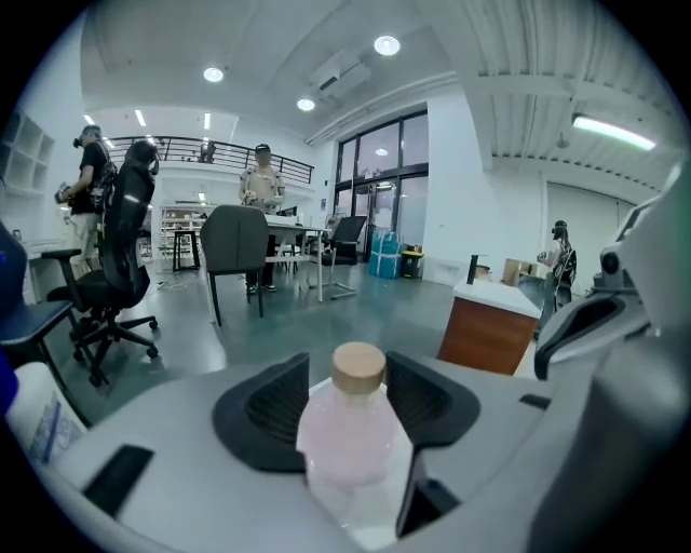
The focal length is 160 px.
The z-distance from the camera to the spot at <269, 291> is 1.78 m.
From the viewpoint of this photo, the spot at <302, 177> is 5.49 m away.
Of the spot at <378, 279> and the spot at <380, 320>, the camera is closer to the spot at <380, 320>.
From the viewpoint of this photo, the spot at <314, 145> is 5.46 m away.
